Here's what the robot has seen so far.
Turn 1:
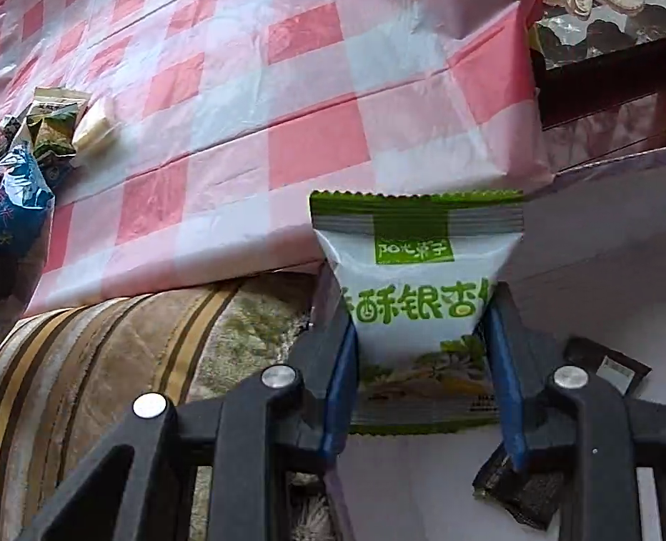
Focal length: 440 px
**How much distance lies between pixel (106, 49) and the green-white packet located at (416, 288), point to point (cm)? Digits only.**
46.4

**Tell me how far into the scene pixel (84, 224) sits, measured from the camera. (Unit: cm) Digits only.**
27.7

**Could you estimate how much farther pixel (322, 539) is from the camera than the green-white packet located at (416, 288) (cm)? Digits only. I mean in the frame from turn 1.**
6.1

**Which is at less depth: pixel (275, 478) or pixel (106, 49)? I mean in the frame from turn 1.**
pixel (275, 478)

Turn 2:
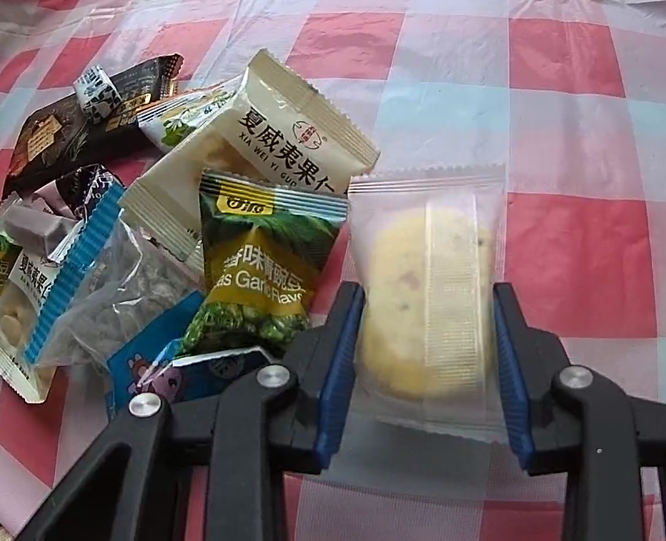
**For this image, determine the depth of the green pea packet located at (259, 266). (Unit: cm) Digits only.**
13.3

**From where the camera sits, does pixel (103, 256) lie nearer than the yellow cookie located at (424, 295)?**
No.

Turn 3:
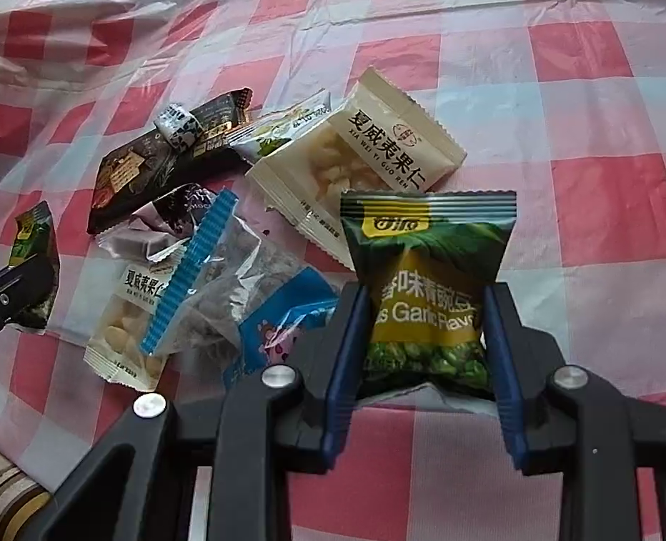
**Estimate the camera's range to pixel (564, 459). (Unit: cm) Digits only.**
6.8

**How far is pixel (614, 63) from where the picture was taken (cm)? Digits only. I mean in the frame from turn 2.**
16.1

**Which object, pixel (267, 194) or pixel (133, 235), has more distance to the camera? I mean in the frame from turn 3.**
pixel (133, 235)

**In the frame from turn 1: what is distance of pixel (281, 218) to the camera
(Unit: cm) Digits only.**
21.6

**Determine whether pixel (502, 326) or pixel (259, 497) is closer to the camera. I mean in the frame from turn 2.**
pixel (259, 497)

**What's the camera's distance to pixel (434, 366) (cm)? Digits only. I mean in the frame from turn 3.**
10.9

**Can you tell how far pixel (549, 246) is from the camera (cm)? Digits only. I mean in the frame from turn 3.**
16.4

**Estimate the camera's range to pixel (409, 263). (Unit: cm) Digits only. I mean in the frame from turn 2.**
11.6

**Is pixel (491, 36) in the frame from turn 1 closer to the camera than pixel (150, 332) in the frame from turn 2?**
No.

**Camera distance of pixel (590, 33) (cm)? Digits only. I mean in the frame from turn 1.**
81.7

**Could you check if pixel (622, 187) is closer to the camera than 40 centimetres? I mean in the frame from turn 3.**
Yes.

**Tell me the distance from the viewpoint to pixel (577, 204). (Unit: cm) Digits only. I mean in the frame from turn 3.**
16.6

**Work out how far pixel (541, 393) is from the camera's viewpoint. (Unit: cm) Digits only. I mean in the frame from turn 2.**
7.5

